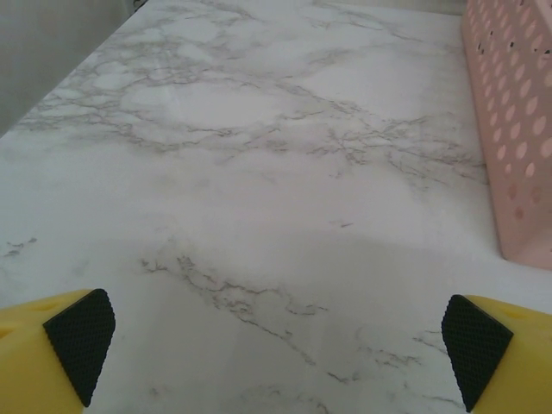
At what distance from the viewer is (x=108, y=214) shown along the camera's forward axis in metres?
0.193

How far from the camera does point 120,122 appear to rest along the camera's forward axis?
24.1 centimetres

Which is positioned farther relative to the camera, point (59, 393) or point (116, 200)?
point (116, 200)

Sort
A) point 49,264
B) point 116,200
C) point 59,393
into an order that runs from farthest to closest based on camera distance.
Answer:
point 116,200
point 49,264
point 59,393

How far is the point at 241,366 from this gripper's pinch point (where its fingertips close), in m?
0.065

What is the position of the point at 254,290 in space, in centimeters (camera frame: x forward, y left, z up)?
(16.6, 1.0, -4.1)

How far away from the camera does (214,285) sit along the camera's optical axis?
0.167m

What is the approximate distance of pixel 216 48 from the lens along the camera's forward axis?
0.984 ft

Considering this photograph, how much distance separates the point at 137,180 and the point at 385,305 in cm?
16.0

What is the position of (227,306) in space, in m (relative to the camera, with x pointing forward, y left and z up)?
(0.161, 0.023, -0.048)

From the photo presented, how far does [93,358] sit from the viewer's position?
8.8 centimetres

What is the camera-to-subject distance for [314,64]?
28.3cm

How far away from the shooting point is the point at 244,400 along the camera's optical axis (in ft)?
0.451

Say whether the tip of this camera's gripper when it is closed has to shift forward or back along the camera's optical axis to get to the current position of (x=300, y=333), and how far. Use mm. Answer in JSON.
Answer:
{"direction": "forward", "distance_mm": 58}

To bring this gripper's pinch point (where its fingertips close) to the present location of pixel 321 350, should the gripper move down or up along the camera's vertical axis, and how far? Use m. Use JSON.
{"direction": "down", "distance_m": 0.034}

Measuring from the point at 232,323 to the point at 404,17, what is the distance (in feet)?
1.096

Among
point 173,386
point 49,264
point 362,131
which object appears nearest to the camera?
point 173,386

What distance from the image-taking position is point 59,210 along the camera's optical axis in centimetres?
19.5

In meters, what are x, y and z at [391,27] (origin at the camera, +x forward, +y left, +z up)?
(0.320, -0.112, 0.172)

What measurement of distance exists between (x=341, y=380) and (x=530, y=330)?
89 millimetres

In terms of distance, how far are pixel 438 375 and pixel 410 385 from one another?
13mm

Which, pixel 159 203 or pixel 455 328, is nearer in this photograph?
pixel 455 328

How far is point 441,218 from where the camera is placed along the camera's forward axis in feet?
0.621

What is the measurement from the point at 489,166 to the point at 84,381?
0.743 ft

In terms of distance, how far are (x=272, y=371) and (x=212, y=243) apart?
0.071 m

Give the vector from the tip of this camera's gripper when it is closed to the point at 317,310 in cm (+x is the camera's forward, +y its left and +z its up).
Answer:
(6.4, -1.9, -2.0)

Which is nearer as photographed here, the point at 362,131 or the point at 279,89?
the point at 362,131
